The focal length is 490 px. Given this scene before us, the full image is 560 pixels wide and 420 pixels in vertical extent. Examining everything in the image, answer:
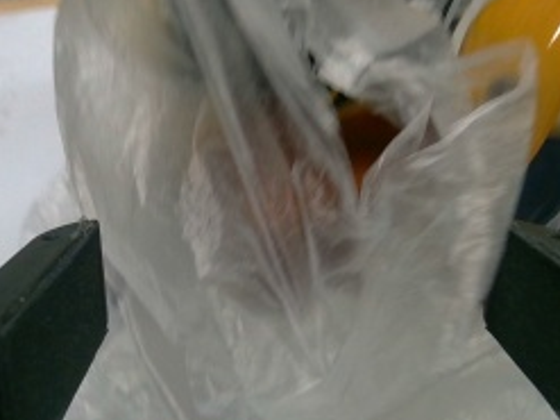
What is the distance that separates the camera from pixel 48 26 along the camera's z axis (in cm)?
39.1

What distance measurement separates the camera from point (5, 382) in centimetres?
6.1

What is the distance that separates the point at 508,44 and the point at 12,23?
396mm

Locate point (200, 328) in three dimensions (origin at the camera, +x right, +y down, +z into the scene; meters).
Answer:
(-0.030, 0.044, 0.182)

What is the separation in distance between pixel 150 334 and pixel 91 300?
0.10 metres

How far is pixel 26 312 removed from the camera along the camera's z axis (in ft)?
0.22

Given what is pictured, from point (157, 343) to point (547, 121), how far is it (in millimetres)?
144

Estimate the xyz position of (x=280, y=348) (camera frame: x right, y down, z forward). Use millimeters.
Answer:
(0, 50, 177)

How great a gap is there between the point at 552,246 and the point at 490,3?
0.281 ft

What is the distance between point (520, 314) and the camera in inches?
3.60

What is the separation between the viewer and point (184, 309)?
18.3 centimetres

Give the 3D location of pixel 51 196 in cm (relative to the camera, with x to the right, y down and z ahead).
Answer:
(-11.6, -0.7, 24.1)

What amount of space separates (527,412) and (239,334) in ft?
0.35

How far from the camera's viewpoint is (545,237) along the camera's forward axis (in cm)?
9.0

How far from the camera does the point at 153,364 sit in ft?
0.58

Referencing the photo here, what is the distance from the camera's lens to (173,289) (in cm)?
18.3

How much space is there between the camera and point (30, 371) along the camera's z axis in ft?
0.22
